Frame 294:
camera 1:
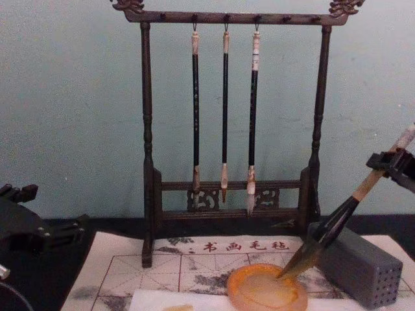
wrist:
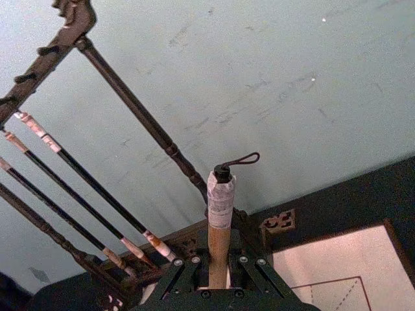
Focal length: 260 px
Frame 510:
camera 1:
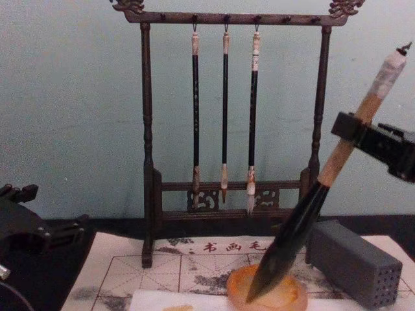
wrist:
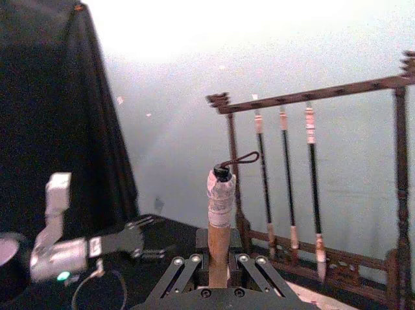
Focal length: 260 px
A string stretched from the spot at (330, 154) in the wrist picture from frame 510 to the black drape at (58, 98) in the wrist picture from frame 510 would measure 92.6cm.
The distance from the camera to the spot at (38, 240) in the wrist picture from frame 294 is 65.1cm.
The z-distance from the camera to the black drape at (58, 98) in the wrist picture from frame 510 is 93.4cm.
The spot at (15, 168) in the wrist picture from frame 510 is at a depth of 84.6cm.
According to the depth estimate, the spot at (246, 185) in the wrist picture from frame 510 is 62.9cm from the camera.
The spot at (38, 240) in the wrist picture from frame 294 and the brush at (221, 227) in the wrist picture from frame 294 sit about 69.5cm from each other.
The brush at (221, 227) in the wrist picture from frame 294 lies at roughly 14.4cm from the camera.
